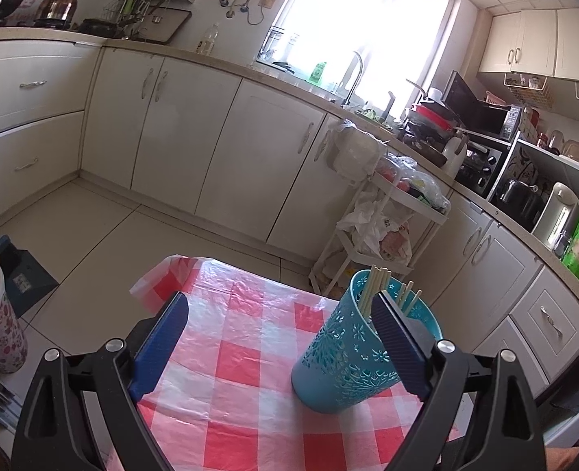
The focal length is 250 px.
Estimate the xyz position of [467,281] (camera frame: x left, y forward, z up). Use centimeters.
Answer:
(-73.7, 83.1, -19.8)

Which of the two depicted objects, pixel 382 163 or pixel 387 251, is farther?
pixel 387 251

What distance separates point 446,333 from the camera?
83.8cm

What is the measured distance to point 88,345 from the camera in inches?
18.94

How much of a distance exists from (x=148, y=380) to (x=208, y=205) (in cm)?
111.5

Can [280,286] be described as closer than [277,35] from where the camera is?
Yes

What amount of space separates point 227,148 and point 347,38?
1127 millimetres

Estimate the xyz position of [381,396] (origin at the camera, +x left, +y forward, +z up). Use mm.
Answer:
(-143, 308, -247)

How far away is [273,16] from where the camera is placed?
1.067 meters

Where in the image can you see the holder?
[345,355]

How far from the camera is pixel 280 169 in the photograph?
103.4cm

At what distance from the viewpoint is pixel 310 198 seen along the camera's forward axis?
1095mm

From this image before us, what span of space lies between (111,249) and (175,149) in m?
0.507

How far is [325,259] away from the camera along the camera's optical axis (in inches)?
44.40

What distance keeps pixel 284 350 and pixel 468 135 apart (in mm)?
1432

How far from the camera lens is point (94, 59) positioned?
2.159 feet

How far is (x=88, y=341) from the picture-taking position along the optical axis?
1.611 ft

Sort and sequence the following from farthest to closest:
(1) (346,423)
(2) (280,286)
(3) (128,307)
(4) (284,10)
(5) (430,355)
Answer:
1. (4) (284,10)
2. (3) (128,307)
3. (2) (280,286)
4. (1) (346,423)
5. (5) (430,355)

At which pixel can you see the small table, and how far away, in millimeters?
(240, 368), 271 millimeters
